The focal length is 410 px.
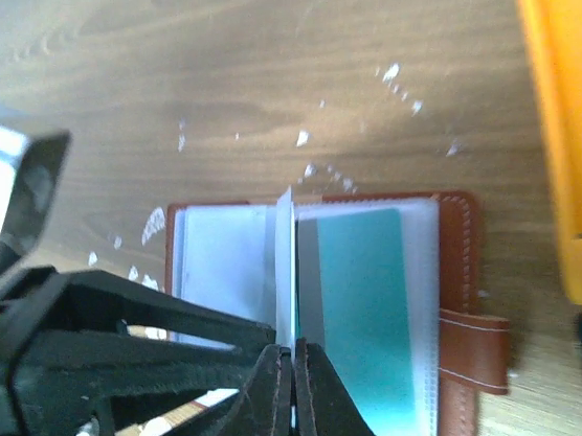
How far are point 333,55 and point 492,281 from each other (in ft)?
0.36

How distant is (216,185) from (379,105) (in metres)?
0.09

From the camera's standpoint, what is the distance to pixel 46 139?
0.360 ft

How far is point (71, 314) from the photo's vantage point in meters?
0.15

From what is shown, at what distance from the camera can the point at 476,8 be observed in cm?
13.9

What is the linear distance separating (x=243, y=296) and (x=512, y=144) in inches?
4.70

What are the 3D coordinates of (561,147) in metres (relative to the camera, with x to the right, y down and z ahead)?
(0.062, -0.016, 0.093)

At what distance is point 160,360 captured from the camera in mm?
119

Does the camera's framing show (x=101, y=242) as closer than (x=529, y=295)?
No

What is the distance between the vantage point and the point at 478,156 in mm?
135

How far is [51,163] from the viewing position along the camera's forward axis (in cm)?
11.7

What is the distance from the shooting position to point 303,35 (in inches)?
7.25

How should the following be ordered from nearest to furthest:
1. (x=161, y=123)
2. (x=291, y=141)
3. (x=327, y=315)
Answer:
(x=327, y=315) → (x=291, y=141) → (x=161, y=123)

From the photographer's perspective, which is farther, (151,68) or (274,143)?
(151,68)

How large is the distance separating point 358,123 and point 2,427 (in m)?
0.15

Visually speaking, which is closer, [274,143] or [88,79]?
[274,143]

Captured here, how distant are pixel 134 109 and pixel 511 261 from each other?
0.23 m

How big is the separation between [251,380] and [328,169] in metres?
0.11

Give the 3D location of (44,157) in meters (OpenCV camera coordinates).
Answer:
(-0.068, -0.017, 0.112)

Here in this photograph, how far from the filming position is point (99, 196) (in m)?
0.28

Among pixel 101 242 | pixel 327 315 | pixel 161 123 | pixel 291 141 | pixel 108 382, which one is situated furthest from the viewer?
pixel 101 242

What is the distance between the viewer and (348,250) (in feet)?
0.48

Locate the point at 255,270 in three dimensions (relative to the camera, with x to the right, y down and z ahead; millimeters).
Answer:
(-15, 23, 176)
